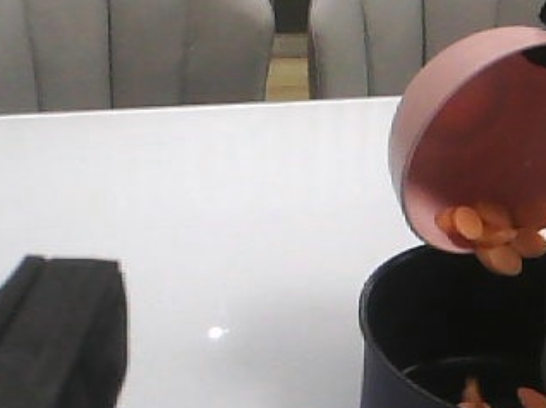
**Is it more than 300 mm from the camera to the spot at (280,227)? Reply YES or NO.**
YES

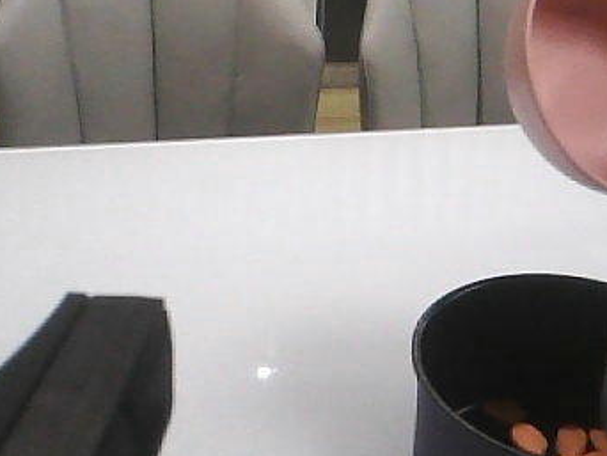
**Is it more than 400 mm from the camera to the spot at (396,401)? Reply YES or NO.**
YES

